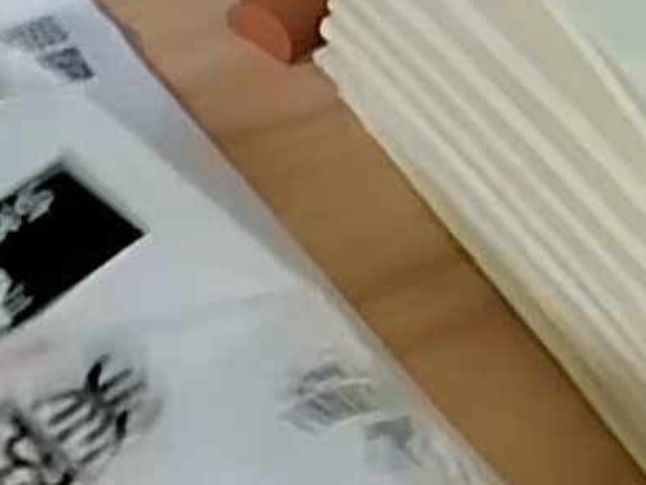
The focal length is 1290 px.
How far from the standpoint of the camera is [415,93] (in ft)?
2.629

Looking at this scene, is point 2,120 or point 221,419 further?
point 2,120

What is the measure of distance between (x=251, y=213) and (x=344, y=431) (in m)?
0.320

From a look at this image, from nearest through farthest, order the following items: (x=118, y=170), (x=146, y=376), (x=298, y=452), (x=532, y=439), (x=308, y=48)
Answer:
(x=298, y=452) < (x=146, y=376) < (x=118, y=170) < (x=532, y=439) < (x=308, y=48)

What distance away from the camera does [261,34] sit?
2.974ft

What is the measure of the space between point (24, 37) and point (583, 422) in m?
0.454

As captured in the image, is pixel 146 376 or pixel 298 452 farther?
pixel 146 376

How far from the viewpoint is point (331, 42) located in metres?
0.877

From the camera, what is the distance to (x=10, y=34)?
88.9 centimetres

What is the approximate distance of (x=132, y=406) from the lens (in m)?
0.530

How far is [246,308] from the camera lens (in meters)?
0.556

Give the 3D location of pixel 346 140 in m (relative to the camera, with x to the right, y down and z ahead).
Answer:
(0.015, -0.066, 0.837)

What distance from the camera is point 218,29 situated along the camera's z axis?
94.2cm

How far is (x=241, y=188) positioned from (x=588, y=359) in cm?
23.6

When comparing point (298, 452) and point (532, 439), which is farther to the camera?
point (532, 439)

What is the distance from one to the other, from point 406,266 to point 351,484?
0.379 meters

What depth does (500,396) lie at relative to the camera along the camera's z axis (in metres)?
0.771

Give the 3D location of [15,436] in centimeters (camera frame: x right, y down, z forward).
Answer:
(-12.5, 7.9, 52.2)

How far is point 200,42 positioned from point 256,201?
0.610ft

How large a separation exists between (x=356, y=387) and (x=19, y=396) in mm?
142

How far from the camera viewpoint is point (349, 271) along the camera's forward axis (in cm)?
83.5

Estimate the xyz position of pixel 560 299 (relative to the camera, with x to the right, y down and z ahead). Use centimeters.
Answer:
(13.3, 3.2, 74.1)

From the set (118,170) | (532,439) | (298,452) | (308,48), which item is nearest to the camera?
(298,452)
